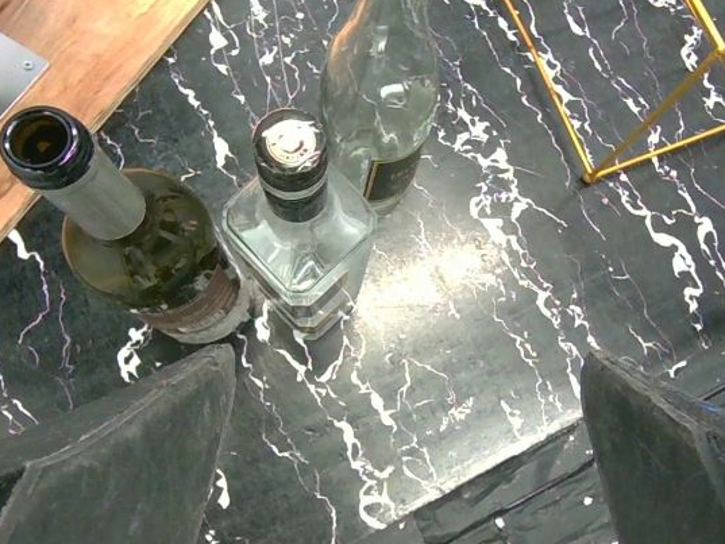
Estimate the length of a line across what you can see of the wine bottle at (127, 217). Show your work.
True span ≈ 6.6 cm
Opposite edges: (86, 284), (156, 172)
Apparent span = √((156 - 86)² + (284 - 172)²) = 132 px
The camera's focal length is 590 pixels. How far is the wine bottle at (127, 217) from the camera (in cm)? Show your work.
Depth = focal length × true span / apparent span = 590 × 6.6 / 132 = 29.5 cm
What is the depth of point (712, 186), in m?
0.57
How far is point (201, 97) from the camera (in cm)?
51.6
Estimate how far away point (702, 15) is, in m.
0.36
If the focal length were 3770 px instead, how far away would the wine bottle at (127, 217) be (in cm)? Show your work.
Depth = focal length × true span / apparent span = 3770 × 6.6 / 132 = 188.5 cm
